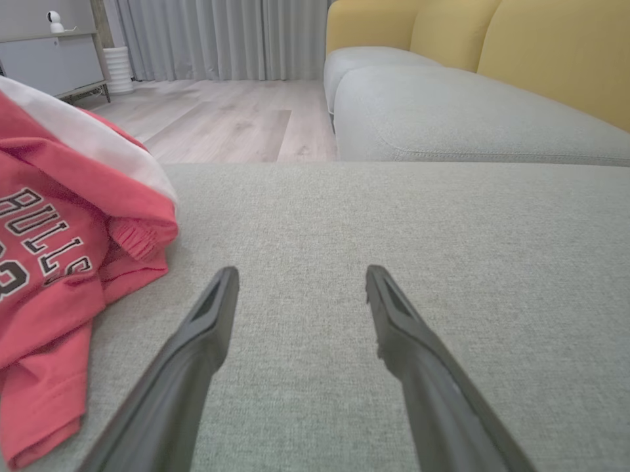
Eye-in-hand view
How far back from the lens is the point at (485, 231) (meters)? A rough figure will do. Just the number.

0.25

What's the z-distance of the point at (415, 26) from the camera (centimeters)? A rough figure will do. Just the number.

236

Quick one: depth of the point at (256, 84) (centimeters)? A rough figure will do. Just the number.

318

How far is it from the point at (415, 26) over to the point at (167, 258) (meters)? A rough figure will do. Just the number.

2.75

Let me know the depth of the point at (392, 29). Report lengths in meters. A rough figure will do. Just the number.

2.44

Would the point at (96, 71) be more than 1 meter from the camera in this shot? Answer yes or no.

yes

